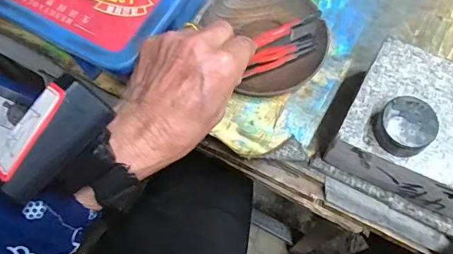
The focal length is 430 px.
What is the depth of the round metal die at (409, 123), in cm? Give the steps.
Opposite edges: (371, 126), (439, 126)
Actual span ≈ 4.7 cm
Span in the image = 439 − 371 = 68 px
Depth = focal length × actual span ÷ span in the image = 430 × 4.7 ÷ 68 = 29.7 cm
